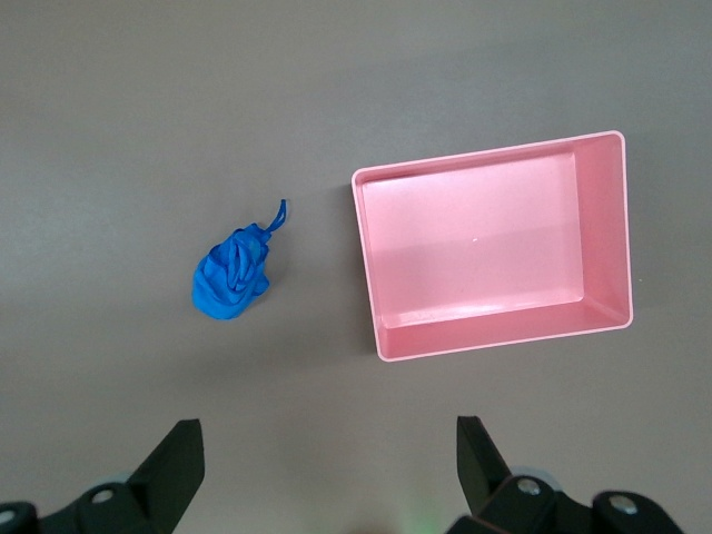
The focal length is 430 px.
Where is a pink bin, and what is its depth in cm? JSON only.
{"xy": [495, 247], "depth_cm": 61.0}
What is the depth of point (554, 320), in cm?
57.6
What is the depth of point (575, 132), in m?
0.58
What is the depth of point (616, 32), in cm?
56.0
